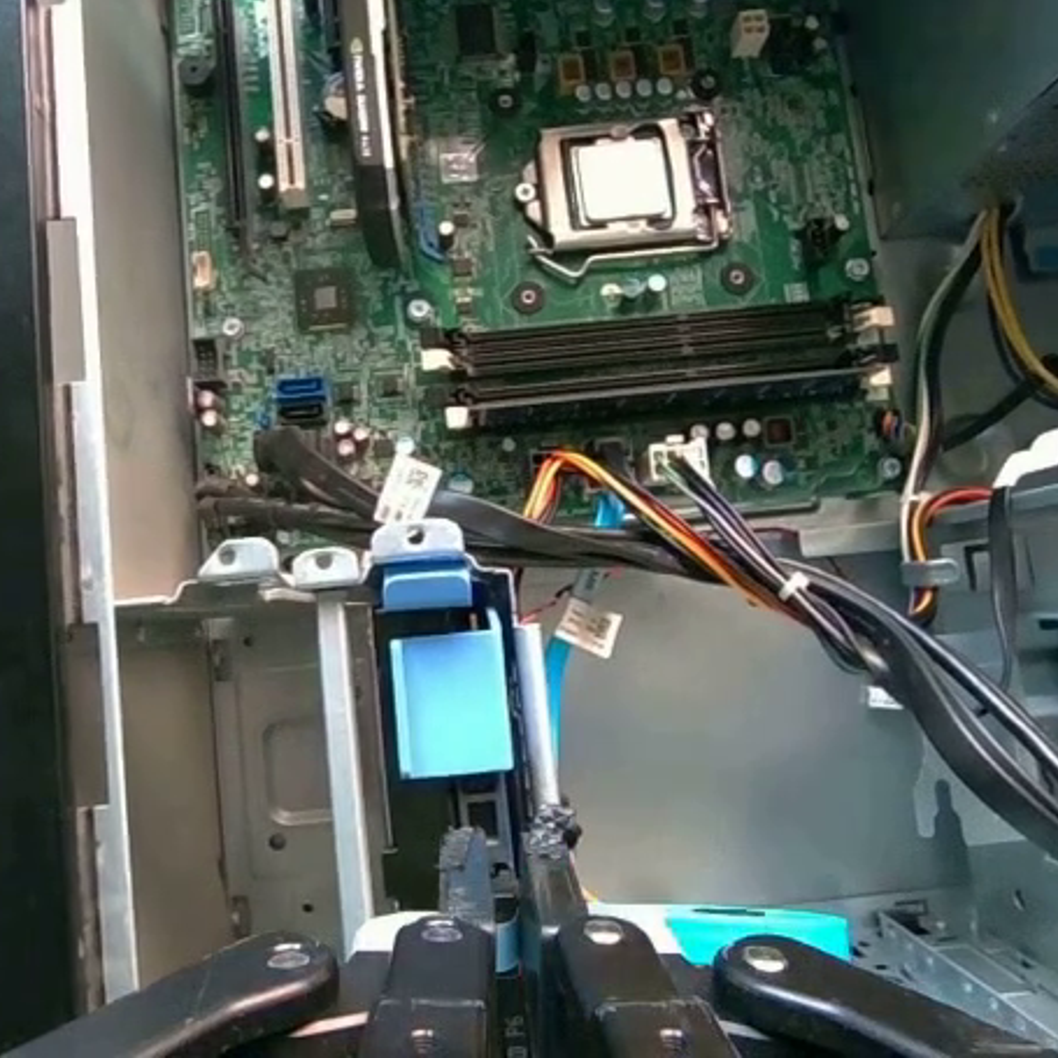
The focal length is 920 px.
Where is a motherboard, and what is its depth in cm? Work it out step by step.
Location: (524, 196)
Edge pixels: (187, 225), (866, 225)
Apparent span = 866 − 187 = 679 px
Real span ≈ 24.5 cm
Depth = focal length × real span / apparent span = 920 × 24.5 / 679 = 33.2 cm
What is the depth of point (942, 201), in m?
0.308
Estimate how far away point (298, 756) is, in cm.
32.2
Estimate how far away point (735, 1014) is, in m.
0.102
